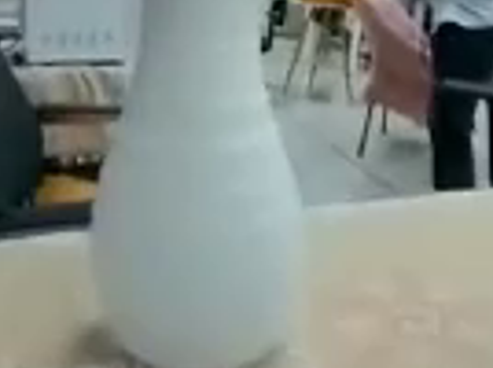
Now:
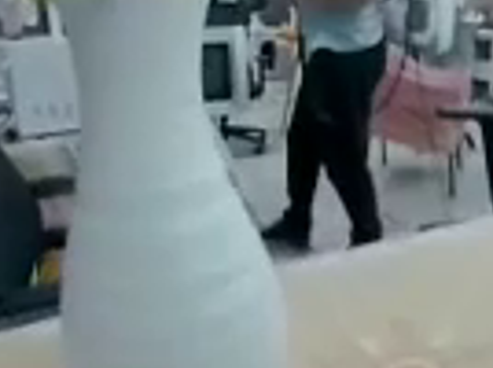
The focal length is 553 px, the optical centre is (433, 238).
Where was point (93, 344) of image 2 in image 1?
[120, 253]
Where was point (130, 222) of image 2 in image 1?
[179, 139]
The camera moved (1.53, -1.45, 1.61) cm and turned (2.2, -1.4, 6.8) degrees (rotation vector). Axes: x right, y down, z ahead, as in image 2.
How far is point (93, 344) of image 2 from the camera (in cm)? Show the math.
Match in image 1: (120, 253)
Lens distortion: too large to triangulate
Depth ~ 20.7 cm
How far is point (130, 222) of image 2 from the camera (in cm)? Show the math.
Match in image 1: (179, 139)
Lens distortion: too large to triangulate
Depth ~ 19.8 cm
